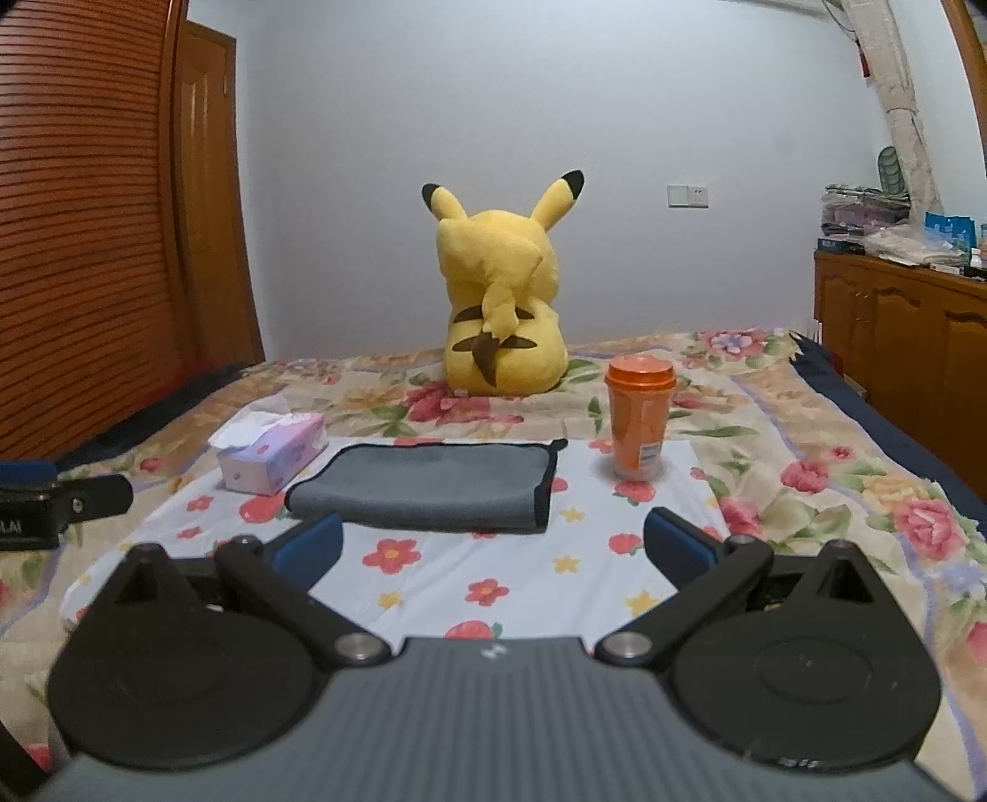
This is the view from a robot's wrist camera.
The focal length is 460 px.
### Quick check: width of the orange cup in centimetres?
about 6.6 centimetres

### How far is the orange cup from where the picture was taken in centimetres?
about 46.6 centimetres

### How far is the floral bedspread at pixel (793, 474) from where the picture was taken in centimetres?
about 50.1 centimetres

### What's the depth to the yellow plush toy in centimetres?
about 75.9 centimetres

